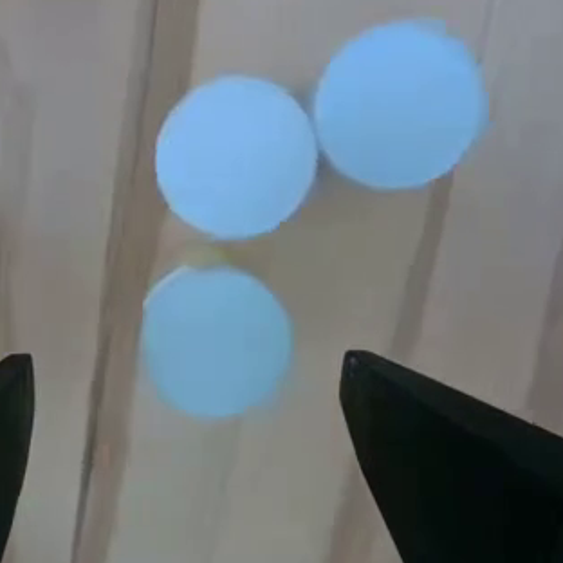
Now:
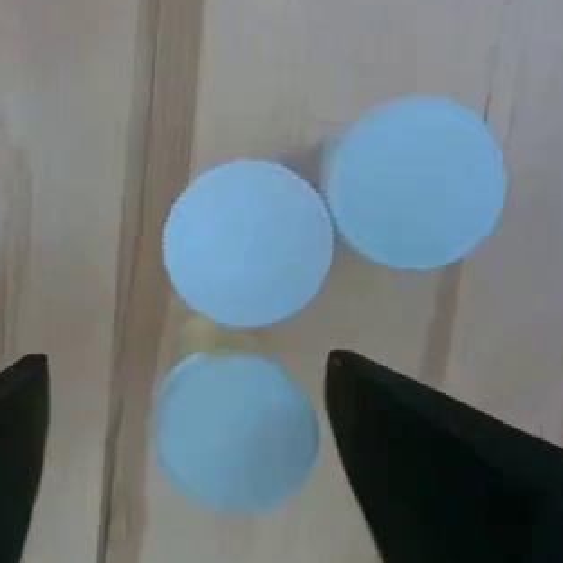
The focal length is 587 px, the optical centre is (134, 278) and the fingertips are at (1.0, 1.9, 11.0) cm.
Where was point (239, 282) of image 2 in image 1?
[227, 193]
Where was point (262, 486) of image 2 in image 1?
[242, 393]
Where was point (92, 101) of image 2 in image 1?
[95, 31]
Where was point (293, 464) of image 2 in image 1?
[271, 373]
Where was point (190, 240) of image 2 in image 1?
[181, 152]
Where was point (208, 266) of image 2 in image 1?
[198, 177]
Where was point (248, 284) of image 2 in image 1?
[234, 196]
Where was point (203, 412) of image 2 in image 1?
[188, 321]
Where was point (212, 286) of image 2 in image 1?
[200, 196]
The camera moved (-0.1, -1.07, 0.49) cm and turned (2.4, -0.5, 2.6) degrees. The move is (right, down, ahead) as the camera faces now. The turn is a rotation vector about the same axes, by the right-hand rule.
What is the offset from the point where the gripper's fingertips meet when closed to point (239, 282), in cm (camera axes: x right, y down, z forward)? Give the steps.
In image 1: (227, 193)
Lens distortion: small
With the camera's turn undone = (227, 193) rotated by (-2.4, 0.5, -2.6) degrees = (228, 214)
Disparity in y = 214 - 282 = -68 px
Pixels from centre = 214 - 278 = -64 px
Depth = (focal length * move down - pixels from centre * move ahead) / disparity = (587 * (-1.07) - (-64) * 0.49) / (-68) = (-628.09 - (-31.36)) / (-68) = -596.73 / (-68) = 8.8 cm
Right of the camera = (x - centre x) * depth / focal length = (239 - 134) * 8.8 / 587 = 1.6 cm
Down from the camera = (y - centre y) * depth / focal length = (282 - 278) * 8.8 / 587 = 0.1 cm
Offset = (right, down, depth) - fingertips = (1.6, 0.1, 8.8) - (1.0, 1.9, 11.0) = (0.6, -1.8, -2.2) cm
Between the fingers? no
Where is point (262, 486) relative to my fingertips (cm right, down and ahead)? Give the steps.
In image 1: (242, 393)
Lens distortion: small
With the camera's turn undone = (242, 393) rotated by (-2.4, 0.5, -2.6) degrees = (254, 414)
Disparity in y = 414 - 486 = -72 px
Pixels from centre = 414 - 278 = 136 px
Depth = (focal length * move down - pixels from centre * move ahead) / disparity = (587 * (-1.07) - 136 * 0.49) / (-72) = (-628.09 - 66.64) / (-72) = -694.73 / (-72) = 9.6 cm
Right of the camera = (x - centre x) * depth / focal length = (262 - 134) * 9.6 / 587 = 2.1 cm
Down from the camera = (y - centre y) * depth / focal length = (486 - 278) * 9.6 / 587 = 3.4 cm
Offset = (right, down, depth) - fingertips = (2.1, 3.4, 9.6) - (1.0, 1.9, 11.0) = (1.1, 1.5, -1.4) cm
Between the fingers? maybe
